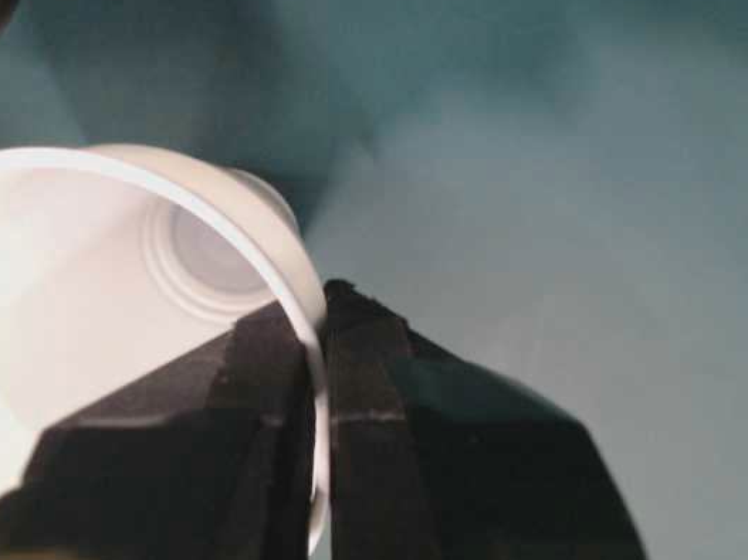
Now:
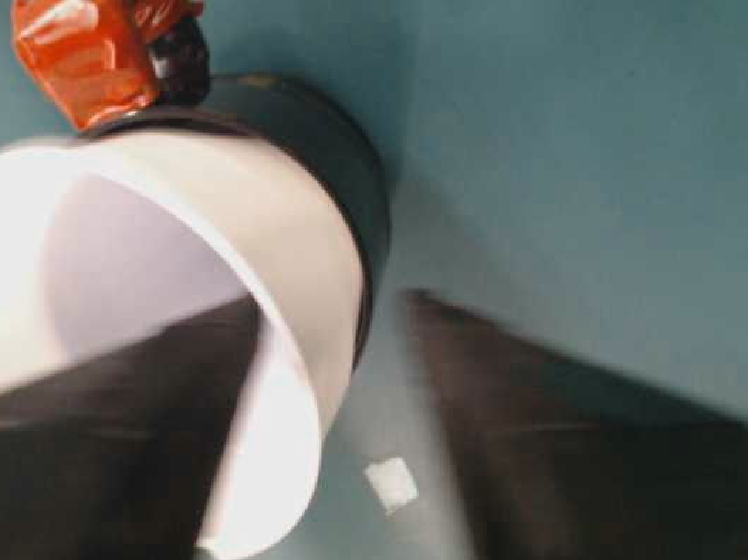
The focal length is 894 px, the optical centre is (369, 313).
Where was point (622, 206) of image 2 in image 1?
out of view
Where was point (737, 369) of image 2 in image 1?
[546, 29]
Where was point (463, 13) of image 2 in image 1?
out of view
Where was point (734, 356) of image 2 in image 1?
[537, 11]
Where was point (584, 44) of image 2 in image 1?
out of view
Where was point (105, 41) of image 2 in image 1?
out of view
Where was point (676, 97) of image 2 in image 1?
out of view
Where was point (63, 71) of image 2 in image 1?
out of view
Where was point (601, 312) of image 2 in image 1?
out of view
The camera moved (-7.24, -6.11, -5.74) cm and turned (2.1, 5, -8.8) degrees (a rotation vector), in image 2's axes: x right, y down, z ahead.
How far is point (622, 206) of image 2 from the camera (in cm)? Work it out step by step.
In image 1: out of view, so can't triangulate
Estimated depth ≈ 22.7 cm
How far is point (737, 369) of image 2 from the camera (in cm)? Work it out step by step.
In image 1: (546, 29)
Lens distortion: small
Without the rotation = (546, 29) rotated by (-2.1, -5, 8.8) degrees = (503, 92)
Parallax in y = 92 - 369 = -277 px
Pixels from centre = 92 - 313 = -221 px
Depth = (focal length · move down - pixels from centre · move ahead) / parallax = (894 · (-6.11) - (-221) · (-5.74)) / (-277) = (-5462.34 - 1268.54) / (-277) = -6730.88 / (-277) = 24.3 cm
